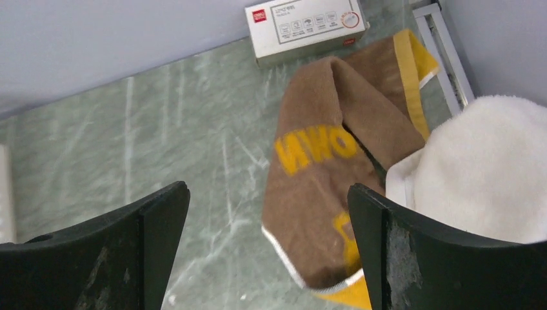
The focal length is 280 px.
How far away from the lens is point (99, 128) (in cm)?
31.9

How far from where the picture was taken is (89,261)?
0.235ft

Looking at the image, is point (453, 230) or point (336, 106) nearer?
point (453, 230)

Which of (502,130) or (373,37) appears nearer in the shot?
(502,130)

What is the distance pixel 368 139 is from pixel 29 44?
320 mm

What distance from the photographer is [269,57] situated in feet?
0.93

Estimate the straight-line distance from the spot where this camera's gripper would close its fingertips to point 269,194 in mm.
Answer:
133

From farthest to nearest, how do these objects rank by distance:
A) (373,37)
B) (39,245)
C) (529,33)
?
1. (373,37)
2. (529,33)
3. (39,245)

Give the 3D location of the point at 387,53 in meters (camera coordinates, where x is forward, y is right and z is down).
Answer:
(0.287, 0.113, -0.103)

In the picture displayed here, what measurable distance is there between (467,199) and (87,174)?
37.5cm

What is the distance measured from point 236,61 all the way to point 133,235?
0.842 feet

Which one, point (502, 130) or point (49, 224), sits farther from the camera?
point (49, 224)

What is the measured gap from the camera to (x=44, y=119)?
325 mm

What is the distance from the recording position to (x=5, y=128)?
0.33 meters

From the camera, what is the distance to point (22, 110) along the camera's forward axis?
328 millimetres

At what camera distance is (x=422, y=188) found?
23.3 centimetres

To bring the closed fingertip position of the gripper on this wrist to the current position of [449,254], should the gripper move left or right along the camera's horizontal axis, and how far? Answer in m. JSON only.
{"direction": "right", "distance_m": 0.043}

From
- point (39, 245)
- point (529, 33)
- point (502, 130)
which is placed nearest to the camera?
point (39, 245)

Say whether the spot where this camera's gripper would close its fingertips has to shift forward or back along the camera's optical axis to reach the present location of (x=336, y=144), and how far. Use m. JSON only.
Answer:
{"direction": "forward", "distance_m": 0.121}

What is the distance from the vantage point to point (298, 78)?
271mm

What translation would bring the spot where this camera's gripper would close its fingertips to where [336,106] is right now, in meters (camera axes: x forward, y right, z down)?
(0.114, 0.060, -0.063)

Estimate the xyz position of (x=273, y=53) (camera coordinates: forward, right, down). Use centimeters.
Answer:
(27.9, -0.5, -9.9)

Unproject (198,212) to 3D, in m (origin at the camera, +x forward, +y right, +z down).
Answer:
(0.301, -0.086, 0.064)

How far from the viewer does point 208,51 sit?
318 mm

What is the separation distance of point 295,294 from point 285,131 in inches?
6.57

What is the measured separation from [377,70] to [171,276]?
304 mm

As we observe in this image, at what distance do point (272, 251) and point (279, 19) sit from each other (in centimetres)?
23.7
